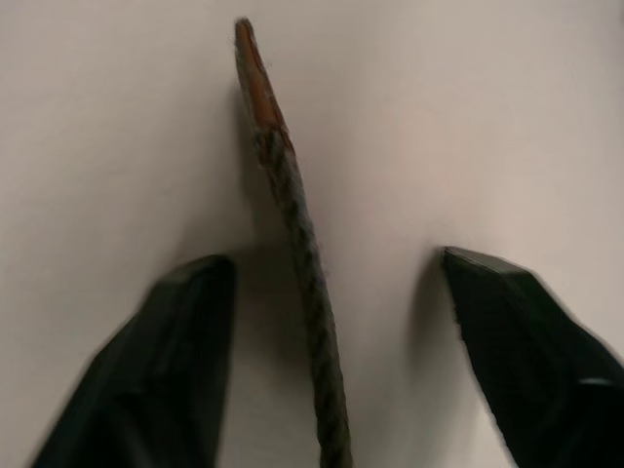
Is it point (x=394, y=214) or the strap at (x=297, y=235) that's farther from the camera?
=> point (x=394, y=214)
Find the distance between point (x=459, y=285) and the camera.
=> 8.8 centimeters
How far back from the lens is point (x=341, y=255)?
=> 9.9 centimeters
